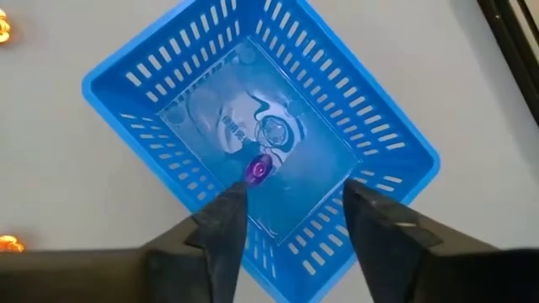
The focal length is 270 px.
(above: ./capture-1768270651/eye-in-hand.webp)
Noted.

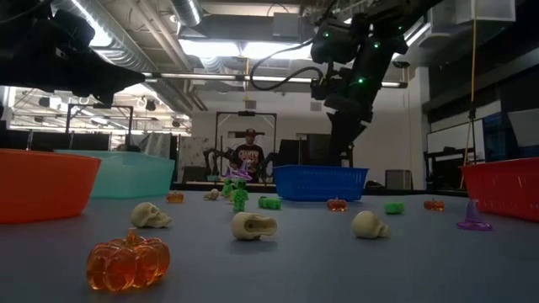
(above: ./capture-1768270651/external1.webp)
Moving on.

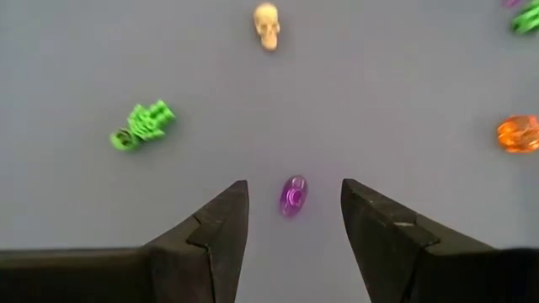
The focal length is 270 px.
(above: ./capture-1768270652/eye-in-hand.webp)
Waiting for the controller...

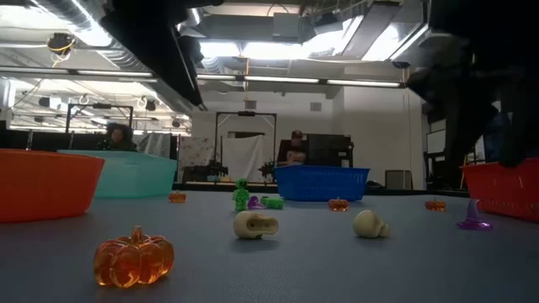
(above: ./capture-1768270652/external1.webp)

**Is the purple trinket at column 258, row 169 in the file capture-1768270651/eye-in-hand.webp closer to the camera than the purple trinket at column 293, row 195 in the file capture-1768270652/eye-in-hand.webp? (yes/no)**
No.

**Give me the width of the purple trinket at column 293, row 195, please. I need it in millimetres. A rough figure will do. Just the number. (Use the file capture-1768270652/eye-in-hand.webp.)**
15

